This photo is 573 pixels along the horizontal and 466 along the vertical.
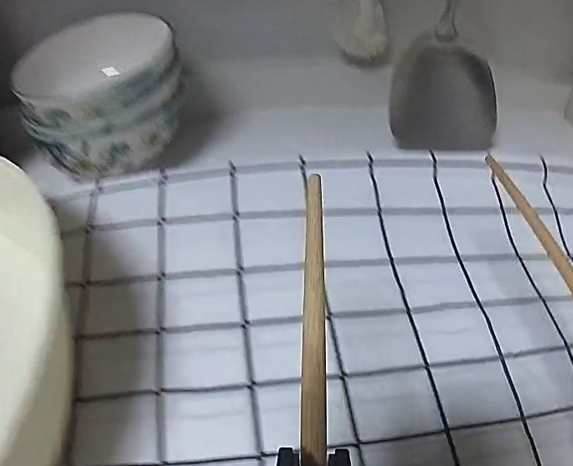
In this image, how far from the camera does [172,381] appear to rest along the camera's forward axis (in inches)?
9.70

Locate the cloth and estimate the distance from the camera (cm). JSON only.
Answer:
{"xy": [481, 312], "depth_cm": 28.6}

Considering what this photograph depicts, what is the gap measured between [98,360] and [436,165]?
0.836 ft

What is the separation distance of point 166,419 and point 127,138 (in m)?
0.180

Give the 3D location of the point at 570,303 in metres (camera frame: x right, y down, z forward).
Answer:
(0.183, 0.039, 0.294)

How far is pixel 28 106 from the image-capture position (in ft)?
0.964

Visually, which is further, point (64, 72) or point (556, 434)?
point (64, 72)

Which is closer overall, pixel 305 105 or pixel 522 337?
pixel 522 337

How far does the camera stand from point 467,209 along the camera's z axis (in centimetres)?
34.2

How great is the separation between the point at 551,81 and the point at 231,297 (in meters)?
0.410

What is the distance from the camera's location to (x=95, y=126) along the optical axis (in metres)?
0.302

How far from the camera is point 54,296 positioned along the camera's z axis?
185 mm

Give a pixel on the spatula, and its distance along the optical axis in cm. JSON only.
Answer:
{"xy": [443, 90], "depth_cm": 36.2}

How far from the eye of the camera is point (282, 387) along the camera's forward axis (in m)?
0.247

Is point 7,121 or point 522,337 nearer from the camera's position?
point 522,337

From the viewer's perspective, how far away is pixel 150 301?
0.928 ft

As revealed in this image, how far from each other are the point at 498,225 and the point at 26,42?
38.9 cm

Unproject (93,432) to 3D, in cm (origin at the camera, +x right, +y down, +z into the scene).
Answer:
(-9.5, 9.2, 22.3)

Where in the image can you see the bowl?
(37,312)

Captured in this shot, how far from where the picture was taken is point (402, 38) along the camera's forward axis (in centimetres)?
42.1
